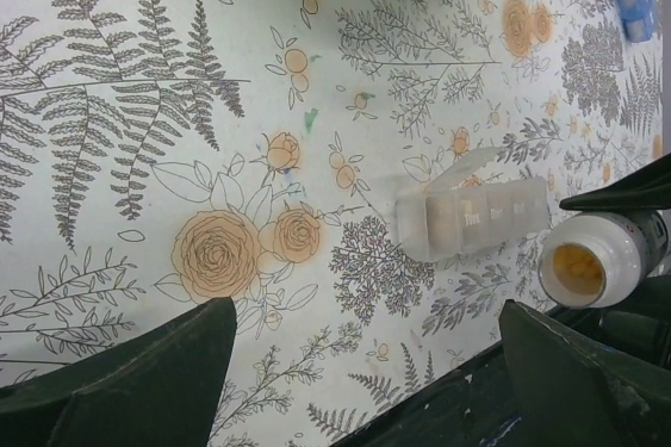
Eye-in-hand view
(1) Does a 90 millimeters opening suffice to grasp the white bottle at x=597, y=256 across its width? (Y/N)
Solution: Y.
